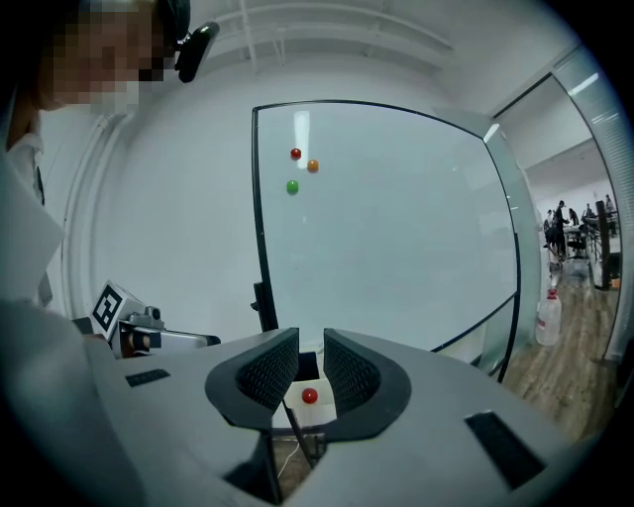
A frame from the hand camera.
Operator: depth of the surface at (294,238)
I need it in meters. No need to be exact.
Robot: 0.35
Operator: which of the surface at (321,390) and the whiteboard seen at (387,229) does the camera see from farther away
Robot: whiteboard seen at (387,229)
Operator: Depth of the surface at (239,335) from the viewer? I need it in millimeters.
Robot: 339
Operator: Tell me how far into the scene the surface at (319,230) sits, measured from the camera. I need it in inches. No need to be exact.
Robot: 14
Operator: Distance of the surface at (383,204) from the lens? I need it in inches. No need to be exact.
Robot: 15
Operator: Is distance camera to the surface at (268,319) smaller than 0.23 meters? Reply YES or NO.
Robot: NO
